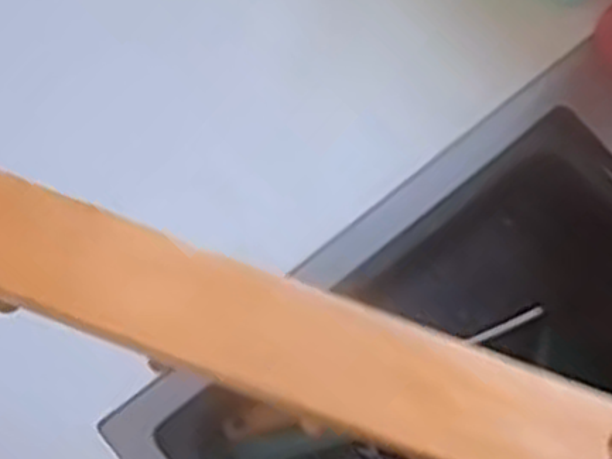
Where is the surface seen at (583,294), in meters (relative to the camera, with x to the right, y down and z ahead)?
(0.195, 0.047, 0.753)

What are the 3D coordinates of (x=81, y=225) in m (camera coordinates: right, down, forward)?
(-0.101, -0.002, 0.462)

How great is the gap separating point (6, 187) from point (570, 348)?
45.1 centimetres

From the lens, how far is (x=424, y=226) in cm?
71.0

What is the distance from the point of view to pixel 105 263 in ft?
1.522

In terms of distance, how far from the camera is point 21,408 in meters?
0.617

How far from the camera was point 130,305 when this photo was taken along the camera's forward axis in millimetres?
468

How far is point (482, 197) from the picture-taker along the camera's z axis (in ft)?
2.456

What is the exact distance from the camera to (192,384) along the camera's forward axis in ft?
2.105

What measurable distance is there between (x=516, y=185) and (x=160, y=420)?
0.985 ft

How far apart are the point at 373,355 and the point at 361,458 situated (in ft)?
0.930

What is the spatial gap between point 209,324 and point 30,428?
206mm

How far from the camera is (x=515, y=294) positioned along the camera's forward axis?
2.498 feet

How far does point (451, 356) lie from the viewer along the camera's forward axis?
0.467 m

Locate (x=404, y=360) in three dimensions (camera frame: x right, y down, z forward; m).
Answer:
(0.044, 0.059, 0.468)

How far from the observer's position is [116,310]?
46.8cm

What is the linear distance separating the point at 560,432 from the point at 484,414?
3.4cm

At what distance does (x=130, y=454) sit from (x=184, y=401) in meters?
0.046
